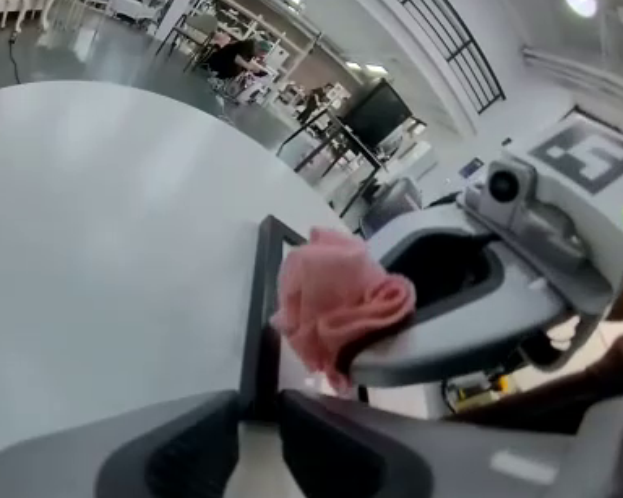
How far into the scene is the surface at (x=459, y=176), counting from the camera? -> 4661 mm.
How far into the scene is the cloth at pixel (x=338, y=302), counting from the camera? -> 89 mm.
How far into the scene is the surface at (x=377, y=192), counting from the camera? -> 5039 mm.
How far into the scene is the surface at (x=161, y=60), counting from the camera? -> 2365 mm.
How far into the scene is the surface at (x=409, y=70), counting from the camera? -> 4277 mm.
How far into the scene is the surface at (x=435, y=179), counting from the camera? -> 5034 mm.
